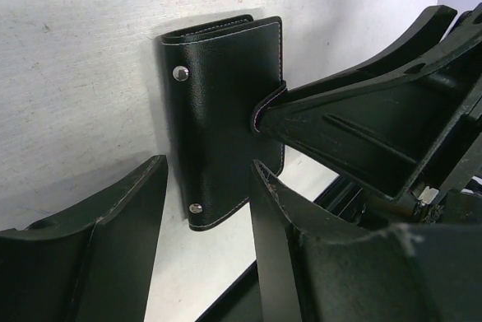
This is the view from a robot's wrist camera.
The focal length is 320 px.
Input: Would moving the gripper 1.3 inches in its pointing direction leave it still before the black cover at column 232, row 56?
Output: Yes
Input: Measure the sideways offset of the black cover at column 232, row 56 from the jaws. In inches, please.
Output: Right: 0.5 inches
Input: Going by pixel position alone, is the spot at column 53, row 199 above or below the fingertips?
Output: Below
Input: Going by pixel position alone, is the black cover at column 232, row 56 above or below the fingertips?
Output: Above
